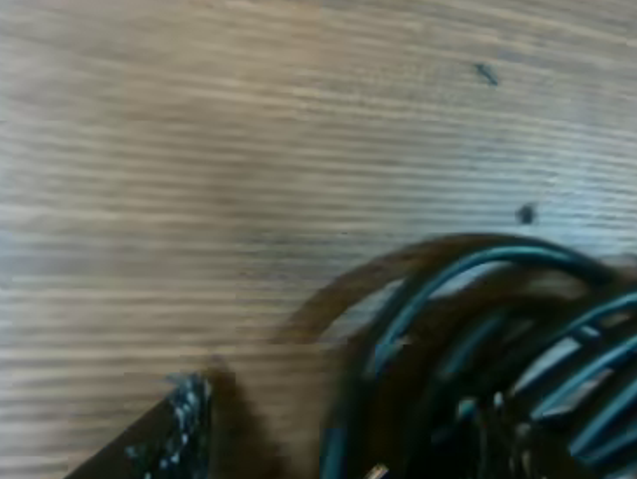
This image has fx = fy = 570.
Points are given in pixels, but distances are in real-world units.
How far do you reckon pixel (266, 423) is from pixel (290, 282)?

About 2.7 cm apart.

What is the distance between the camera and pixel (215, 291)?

Roughly 10.3 cm from the viewpoint.

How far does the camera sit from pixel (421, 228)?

Around 11.7 cm.

